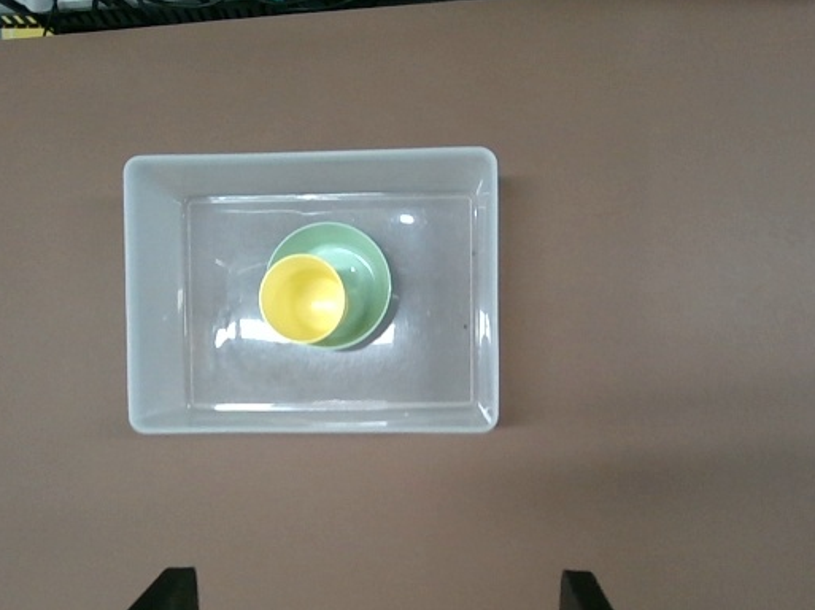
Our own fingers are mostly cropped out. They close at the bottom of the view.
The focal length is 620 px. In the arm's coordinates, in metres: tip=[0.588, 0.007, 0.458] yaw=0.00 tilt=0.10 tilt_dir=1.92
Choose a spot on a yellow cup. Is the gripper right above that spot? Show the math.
Yellow cup: at (302, 296)
Where the gripper would land: (426, 440)
Offset right in the picture ~ -0.108 m
Offset up in the picture ~ 0.140 m
Picture right, in the arm's axes = (cos(yaw), sin(yaw)) = (cos(0.00), sin(0.00)) = (1.000, 0.000)
Picture up, in the arm's axes = (-sin(yaw), cos(yaw)) = (0.000, 1.000)
Move = offset right * picture right + offset up * picture up = -0.108 * (1.000, 0.000) + 0.140 * (0.000, 1.000) = (-0.108, 0.140) m
Goal = tip + move = (0.588, 0.007) + (-0.108, 0.140) = (0.480, 0.147) m
Distance to move = sqrt((-0.108)**2 + 0.140**2) = 0.177 m
Lined up (within 0.02 m)? 0.177 >= 0.02, so no
